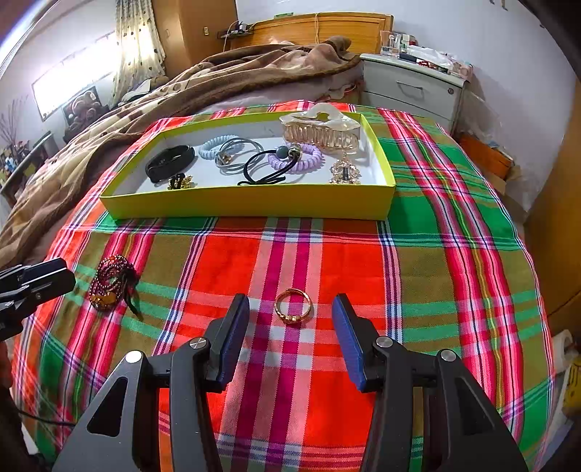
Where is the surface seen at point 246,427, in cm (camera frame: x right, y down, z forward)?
(-2.2, 9.4, 8.4)

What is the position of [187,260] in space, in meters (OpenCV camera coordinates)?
(-0.074, 0.012, 0.151)

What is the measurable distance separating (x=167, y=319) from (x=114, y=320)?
5.4 cm

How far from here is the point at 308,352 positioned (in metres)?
0.111

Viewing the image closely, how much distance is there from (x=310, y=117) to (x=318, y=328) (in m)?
0.218

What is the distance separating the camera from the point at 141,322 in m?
0.123

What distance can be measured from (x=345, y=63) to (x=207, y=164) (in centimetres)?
79.7

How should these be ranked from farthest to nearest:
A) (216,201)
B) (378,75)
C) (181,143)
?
(378,75) > (181,143) > (216,201)

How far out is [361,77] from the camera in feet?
2.335

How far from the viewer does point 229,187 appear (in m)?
0.148

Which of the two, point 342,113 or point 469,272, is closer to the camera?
point 469,272

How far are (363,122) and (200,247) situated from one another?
213 millimetres

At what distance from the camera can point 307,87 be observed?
58.1cm

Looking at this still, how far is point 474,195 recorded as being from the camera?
17.3cm

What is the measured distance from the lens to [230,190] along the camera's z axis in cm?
15.0

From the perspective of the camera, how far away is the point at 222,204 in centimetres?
16.3

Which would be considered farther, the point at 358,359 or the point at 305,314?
the point at 305,314

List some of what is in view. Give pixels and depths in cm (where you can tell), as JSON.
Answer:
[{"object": "gold ring", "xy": [293, 306]}, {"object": "yellow-green tray", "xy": [247, 207], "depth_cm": 16.3}, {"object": "plaid cloth", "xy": [435, 254], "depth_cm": 13.8}, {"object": "dark red bead bracelet", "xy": [110, 281]}]
